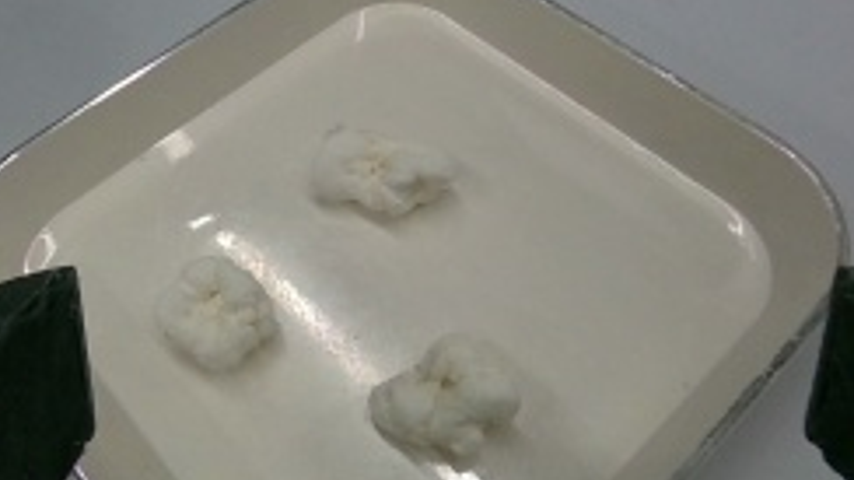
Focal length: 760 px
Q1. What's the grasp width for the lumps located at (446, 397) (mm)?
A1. 25 mm.

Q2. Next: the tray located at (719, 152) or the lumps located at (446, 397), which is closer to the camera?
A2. The lumps.

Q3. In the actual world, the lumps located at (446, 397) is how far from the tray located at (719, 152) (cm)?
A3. 8.6 cm.

